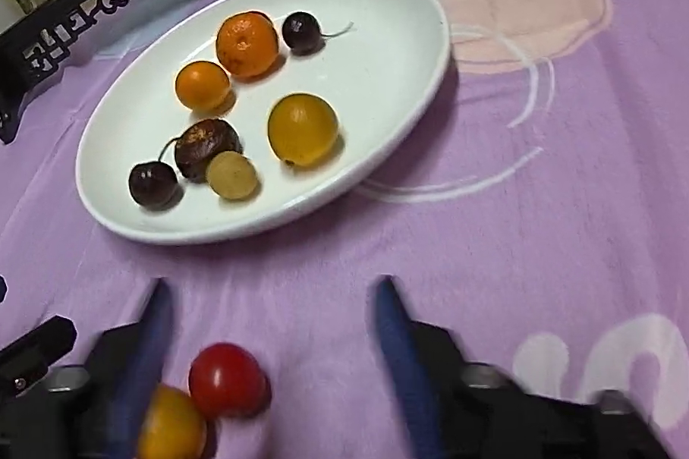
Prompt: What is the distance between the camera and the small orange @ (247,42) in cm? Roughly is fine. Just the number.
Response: 31

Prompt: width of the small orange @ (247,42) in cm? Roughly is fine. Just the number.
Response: 4

